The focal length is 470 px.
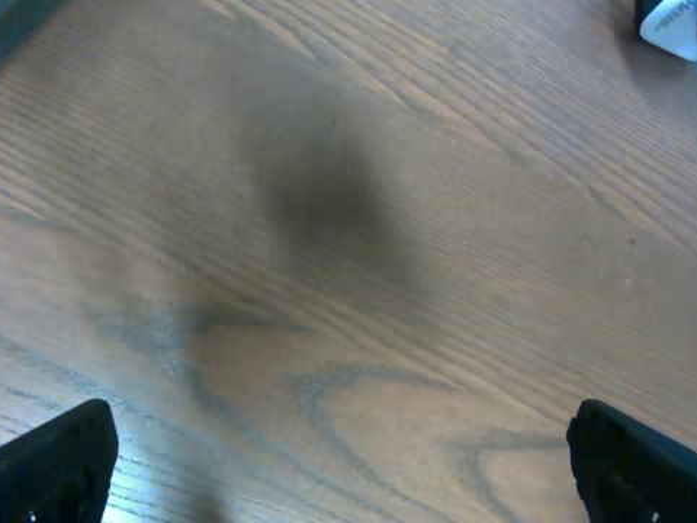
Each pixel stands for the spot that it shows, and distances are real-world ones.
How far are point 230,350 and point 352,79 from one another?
8.10 inches

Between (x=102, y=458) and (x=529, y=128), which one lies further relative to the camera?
(x=529, y=128)

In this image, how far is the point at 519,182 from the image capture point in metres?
0.359

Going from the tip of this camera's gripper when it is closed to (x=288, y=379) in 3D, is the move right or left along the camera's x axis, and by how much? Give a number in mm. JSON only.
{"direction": "left", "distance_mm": 32}

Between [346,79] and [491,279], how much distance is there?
0.175 metres

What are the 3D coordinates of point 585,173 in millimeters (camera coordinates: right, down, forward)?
(192, -71, 383)

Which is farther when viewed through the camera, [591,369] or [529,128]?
[529,128]

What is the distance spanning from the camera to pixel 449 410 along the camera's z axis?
30.0 cm

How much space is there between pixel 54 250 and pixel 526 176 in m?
0.322

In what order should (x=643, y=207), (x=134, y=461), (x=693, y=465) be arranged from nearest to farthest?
(x=693, y=465) < (x=134, y=461) < (x=643, y=207)

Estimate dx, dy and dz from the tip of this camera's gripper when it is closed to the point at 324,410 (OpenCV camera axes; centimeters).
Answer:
(-1.1, 5.4, 18.2)

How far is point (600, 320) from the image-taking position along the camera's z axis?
352 millimetres

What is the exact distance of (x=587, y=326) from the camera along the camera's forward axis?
34.7 cm

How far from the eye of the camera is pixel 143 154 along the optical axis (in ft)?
0.916

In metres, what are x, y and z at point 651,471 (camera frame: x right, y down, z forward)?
(0.045, 0.031, 0.070)

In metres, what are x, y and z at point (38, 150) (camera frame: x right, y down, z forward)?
(-0.176, -0.063, 0.262)

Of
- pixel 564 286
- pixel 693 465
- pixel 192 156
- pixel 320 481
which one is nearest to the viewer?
pixel 693 465

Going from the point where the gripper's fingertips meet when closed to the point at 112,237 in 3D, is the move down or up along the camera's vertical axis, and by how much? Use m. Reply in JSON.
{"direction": "up", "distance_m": 0.047}

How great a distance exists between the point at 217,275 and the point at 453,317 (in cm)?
15.6

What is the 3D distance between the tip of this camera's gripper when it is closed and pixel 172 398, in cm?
18.8

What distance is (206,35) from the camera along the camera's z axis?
12.22 inches

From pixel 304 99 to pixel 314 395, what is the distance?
7.66 inches

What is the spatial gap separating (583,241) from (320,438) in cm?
24.7

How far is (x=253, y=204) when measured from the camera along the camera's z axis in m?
0.293

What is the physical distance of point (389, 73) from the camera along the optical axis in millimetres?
347

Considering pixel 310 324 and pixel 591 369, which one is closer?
pixel 310 324

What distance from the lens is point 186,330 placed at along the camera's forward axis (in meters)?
0.264
